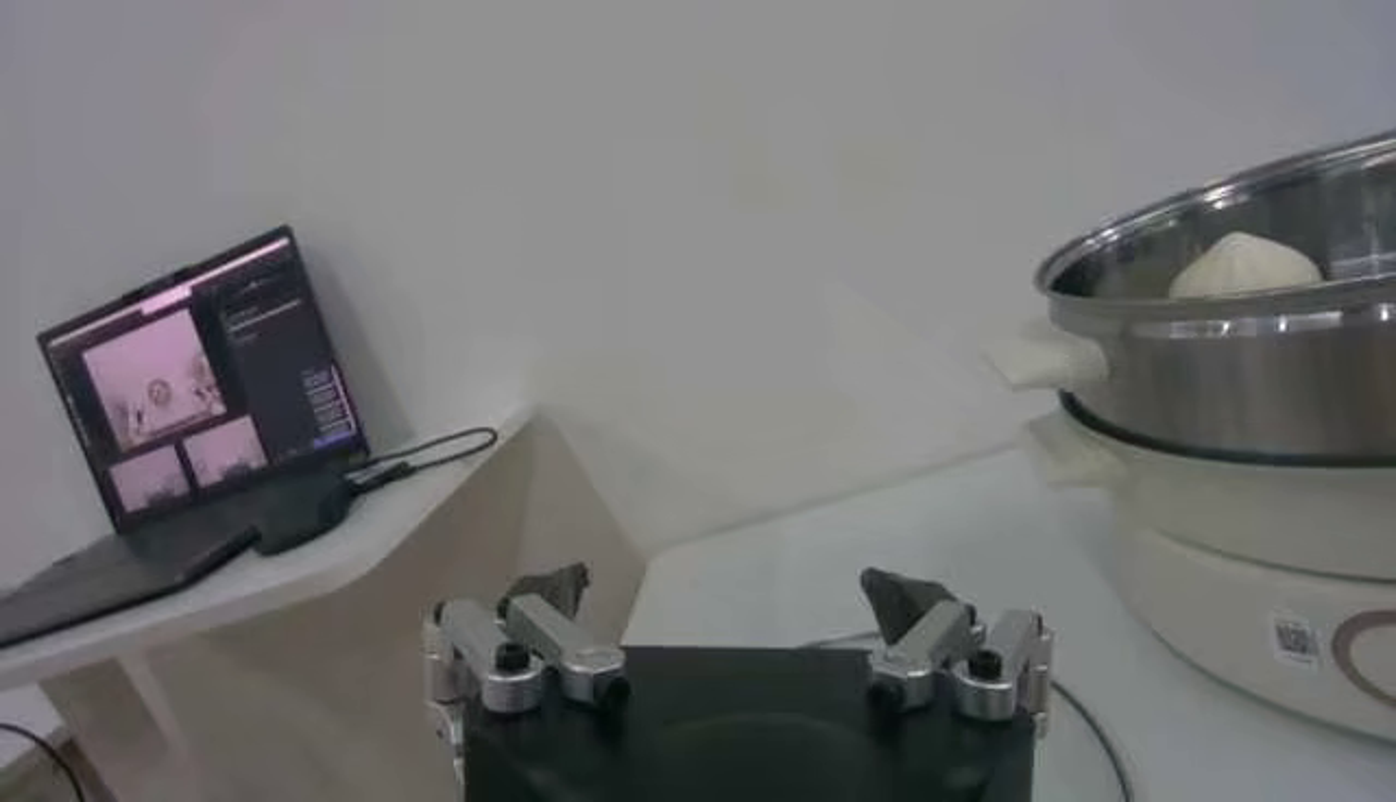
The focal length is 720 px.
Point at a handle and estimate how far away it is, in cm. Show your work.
Location: (1043, 360)
Endpoints: (984, 354), (1102, 354)
Apparent span = 1102 - 984 = 118 px
True span ≈ 6.3 cm
Distance = focal length × true span / apparent span = 720 × 6.3 / 118 = 38.4 cm
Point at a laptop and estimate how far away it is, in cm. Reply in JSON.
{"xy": [197, 369], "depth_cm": 76.0}
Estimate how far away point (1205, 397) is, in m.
0.304
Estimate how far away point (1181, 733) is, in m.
0.358
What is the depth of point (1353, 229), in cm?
43.6
